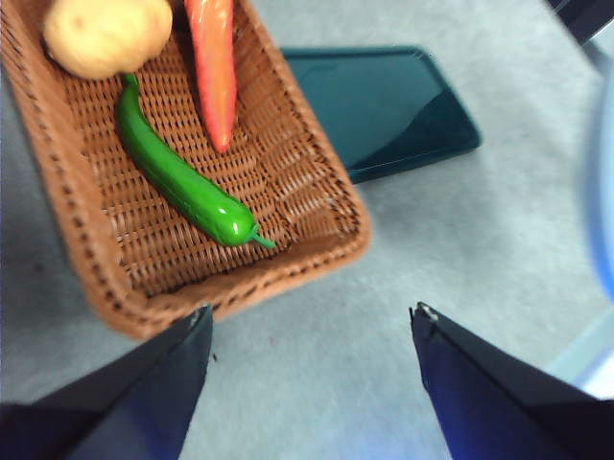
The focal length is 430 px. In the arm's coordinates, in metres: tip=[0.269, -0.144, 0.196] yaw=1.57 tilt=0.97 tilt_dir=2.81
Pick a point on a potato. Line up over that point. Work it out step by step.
Potato: at (106, 33)
Where the gripper would land: (191, 409)
Error right in the picture: about -0.102 m
Error up in the picture: about 0.223 m
Picture right, in the arm's axes = (cos(yaw), sin(yaw)) = (cos(1.57), sin(1.57)) = (0.001, 1.000)
Picture up, in the arm's axes = (-sin(yaw), cos(yaw)) = (-1.000, 0.001)
Move = error right * picture right + error up * picture up = -0.102 * (0.001, 1.000) + 0.223 * (-1.000, 0.001) = (-0.223, -0.102) m
Goal = tip + move = (0.269, -0.144) + (-0.223, -0.102) = (0.046, -0.246) m
Length of the move = sqrt((-0.223)^2 + (-0.102)^2) = 0.245 m
Lined up before moving (within 0.02 m)? 0.245 >= 0.02, so no
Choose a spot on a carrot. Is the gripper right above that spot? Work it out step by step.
Carrot: at (216, 67)
Where the gripper would land: (191, 409)
Error right in the picture: about -0.027 m, ignoring height (the point only appears right of the landing spot because of the viewpoint)
Error up in the picture: about 0.242 m
Picture right, in the arm's axes = (cos(yaw), sin(yaw)) = (cos(1.57), sin(1.57)) = (0.001, 1.000)
Picture up, in the arm's axes = (-sin(yaw), cos(yaw)) = (-1.000, 0.001)
Move = error right * picture right + error up * picture up = -0.027 * (0.001, 1.000) + 0.242 * (-1.000, 0.001) = (-0.242, -0.027) m
Goal = tip + move = (0.269, -0.144) + (-0.242, -0.027) = (0.027, -0.171) m
Length of the move = sqrt((-0.242)^2 + (-0.027)^2) = 0.244 m
Lined up (within 0.02 m)? 0.244 >= 0.02, so no
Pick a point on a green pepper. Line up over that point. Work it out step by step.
Green pepper: at (183, 183)
Where the gripper would land: (191, 409)
Error right in the picture: about -0.034 m
Error up in the picture: about 0.135 m
Picture right, in the arm's axes = (cos(yaw), sin(yaw)) = (cos(1.57), sin(1.57)) = (0.001, 1.000)
Picture up, in the arm's axes = (-sin(yaw), cos(yaw)) = (-1.000, 0.001)
Move = error right * picture right + error up * picture up = -0.034 * (0.001, 1.000) + 0.135 * (-1.000, 0.001) = (-0.135, -0.034) m
Goal = tip + move = (0.269, -0.144) + (-0.135, -0.034) = (0.134, -0.178) m
Length of the move = sqrt((-0.135)^2 + (-0.034)^2) = 0.139 m
Lined up before moving (within 0.02 m)? 0.139 >= 0.02, so no
